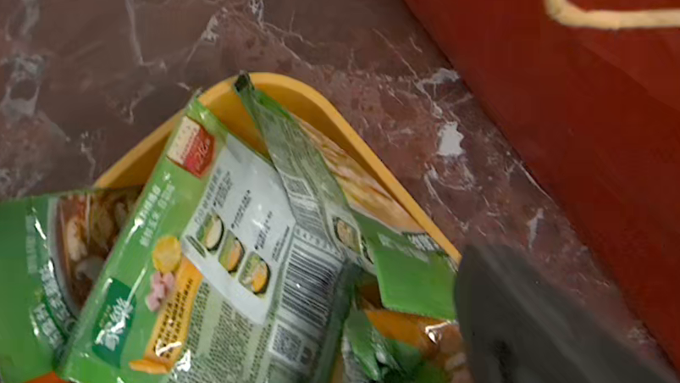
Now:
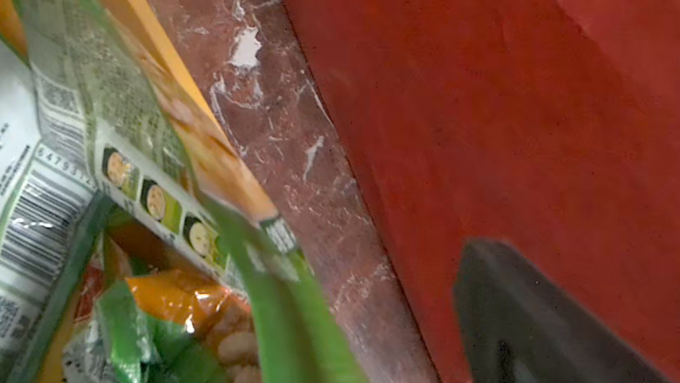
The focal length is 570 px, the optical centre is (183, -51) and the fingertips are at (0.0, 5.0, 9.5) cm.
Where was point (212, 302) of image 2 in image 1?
[436, 331]
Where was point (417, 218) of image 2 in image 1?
[640, 270]
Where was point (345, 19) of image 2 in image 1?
[516, 102]
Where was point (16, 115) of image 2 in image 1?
[276, 205]
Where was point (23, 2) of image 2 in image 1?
[262, 127]
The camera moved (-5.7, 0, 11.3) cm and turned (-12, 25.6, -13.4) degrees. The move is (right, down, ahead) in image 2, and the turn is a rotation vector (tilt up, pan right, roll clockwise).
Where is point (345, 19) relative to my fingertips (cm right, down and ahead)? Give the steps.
In image 1: (516, 102)
Lens distortion: small
With the camera's turn undone = (516, 102) rotated by (12, -25.6, 13.4) degrees = (202, 1)
Disparity in x = 202 − 345 = -143 px
Pixels from centre = 202 − 183 = 19 px
Depth = (focal length × move right − pixels from centre × move ahead) ÷ disparity = (570 × (-5.7) − 19 × 11.3) ÷ (-143) = (-3249 − 214.7) ÷ (-143) = -3463.7 ÷ (-143) = 24.2 cm
Right of the camera ≈ 6.8 cm
Down from the camera ≈ 2.7 cm
Offset = (right, down, depth) − fingertips = (6.8, 2.7, 24.2) − (0.0, 5.0, 9.5) = (6.8, -2.3, 14.7) cm
Is that point where the fingertips would close? no
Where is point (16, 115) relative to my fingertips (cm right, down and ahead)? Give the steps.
In image 1: (276, 205)
Lens distortion: small, but non-square pixels can throw off triangulation
Estimated depth ≈ 20.9 cm
Right of the camera ≈ -6.1 cm
Down from the camera ≈ 5.7 cm
Offset = (right, down, depth) − fingertips = (-6.1, 5.7, 20.9) − (0.0, 5.0, 9.5) = (-6.1, 0.7, 11.4) cm
Is that point where the fingertips would close? no
